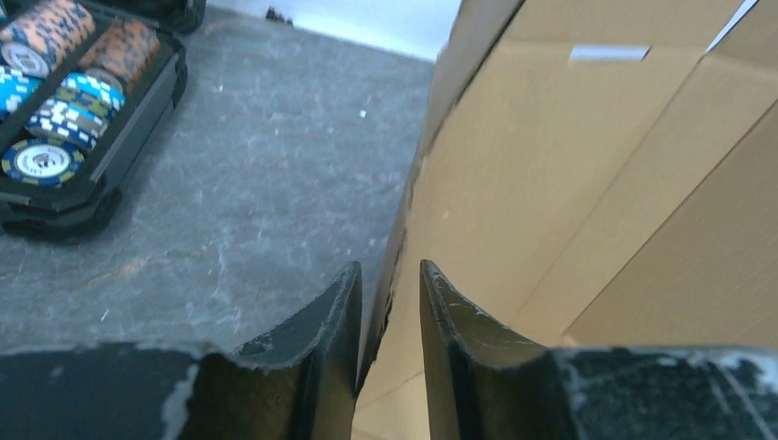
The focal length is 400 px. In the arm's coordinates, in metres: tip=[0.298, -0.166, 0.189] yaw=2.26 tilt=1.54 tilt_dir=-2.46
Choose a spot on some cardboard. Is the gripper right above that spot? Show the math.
Cardboard: at (587, 206)
Spot straight below the gripper: (308, 391)
Gap right in the image ~ 0.129 m
Gap up in the image ~ 0.075 m
Image right, in the arm's axes = (cos(yaw), sin(yaw)) = (cos(2.26), sin(2.26)) = (-0.636, 0.772)
Image up, in the arm's axes = (-sin(yaw), cos(yaw)) = (-0.772, -0.636)
Move = gap right * image right + gap up * image up = 0.129 * (-0.636, 0.772) + 0.075 * (-0.772, -0.636) = (-0.140, 0.052) m
Target = tip + move = (0.298, -0.166) + (-0.140, 0.052) = (0.158, -0.114) m
Distance to move = sqrt((-0.140)**2 + 0.052**2) = 0.149 m
Lined up (within 0.02 m)? 0.149 >= 0.02, so no
